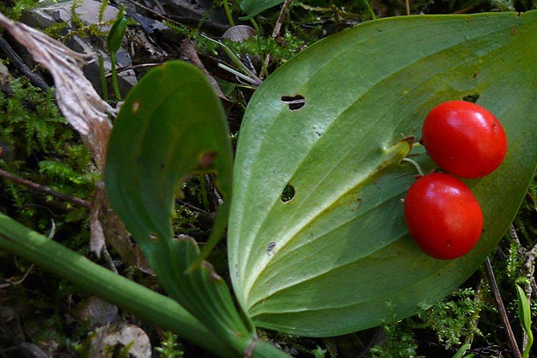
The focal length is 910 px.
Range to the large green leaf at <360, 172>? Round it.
14 centimetres
